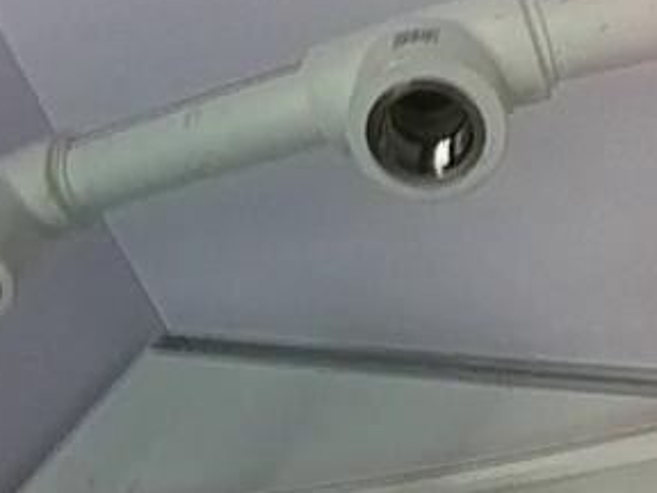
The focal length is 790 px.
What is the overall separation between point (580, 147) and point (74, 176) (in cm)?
42.9

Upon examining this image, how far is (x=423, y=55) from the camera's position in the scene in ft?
0.588

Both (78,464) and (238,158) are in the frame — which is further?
(78,464)

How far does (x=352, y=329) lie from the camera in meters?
0.815

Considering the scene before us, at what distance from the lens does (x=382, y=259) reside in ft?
2.402

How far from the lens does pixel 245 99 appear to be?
0.674 ft

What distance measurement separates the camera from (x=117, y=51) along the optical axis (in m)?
0.740

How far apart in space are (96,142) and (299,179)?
507 millimetres

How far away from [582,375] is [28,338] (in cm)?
59.1

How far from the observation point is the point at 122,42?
2.397 ft

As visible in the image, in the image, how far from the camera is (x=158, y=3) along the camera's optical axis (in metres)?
0.678

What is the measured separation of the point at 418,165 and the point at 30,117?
0.771 m

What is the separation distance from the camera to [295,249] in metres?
0.786

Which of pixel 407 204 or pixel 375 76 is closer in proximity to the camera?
pixel 375 76

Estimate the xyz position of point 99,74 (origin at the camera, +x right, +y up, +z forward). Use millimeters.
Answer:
(-234, 180, 777)

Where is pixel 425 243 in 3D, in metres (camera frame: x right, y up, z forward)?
(0.086, 0.003, 0.693)

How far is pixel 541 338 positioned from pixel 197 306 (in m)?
0.432

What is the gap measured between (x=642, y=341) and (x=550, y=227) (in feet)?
0.424

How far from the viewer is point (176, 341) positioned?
0.958m

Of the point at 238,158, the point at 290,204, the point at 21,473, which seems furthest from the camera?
the point at 21,473

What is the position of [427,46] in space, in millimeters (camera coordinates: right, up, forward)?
(23, 47, 182)

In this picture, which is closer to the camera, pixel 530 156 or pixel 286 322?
pixel 530 156

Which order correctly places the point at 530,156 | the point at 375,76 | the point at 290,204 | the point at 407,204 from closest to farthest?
the point at 375,76, the point at 530,156, the point at 407,204, the point at 290,204
